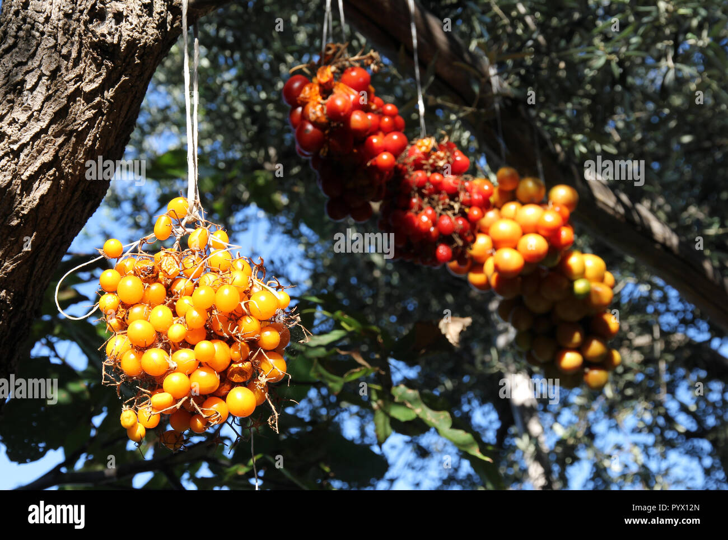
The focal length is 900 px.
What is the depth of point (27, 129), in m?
1.02
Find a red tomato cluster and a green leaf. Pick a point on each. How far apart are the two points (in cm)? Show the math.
Red tomato cluster: at (346, 136), depth ≈ 123.4 cm
Green leaf: at (450, 433), depth ≈ 134.5 cm
Gap in the image plane ≈ 45.6 cm
Depth gap = 134.5 - 123.4 = 11.1 cm
Distance = √(gap in the image plane² + depth gap²) = √(45.6² + 11.1²) = 46.9 cm
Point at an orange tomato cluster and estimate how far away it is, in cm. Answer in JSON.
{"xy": [191, 328], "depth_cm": 90.1}
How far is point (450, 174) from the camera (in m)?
1.37
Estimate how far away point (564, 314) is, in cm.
142.5
